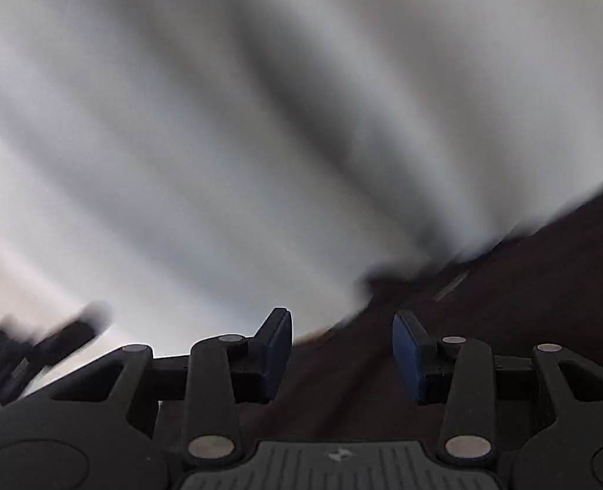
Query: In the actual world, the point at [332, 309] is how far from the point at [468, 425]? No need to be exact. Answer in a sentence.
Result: It's about 41 cm.
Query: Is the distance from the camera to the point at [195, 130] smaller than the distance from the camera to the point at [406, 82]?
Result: nope
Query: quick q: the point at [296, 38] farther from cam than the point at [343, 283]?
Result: nope
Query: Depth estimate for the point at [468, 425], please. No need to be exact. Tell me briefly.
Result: Maybe 6 cm.
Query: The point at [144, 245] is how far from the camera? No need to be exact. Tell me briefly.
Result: Close to 46 cm.
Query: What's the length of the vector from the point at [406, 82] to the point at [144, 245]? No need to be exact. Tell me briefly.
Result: approx 32 cm
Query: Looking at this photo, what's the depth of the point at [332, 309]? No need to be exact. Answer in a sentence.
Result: It's roughly 46 cm from the lens.
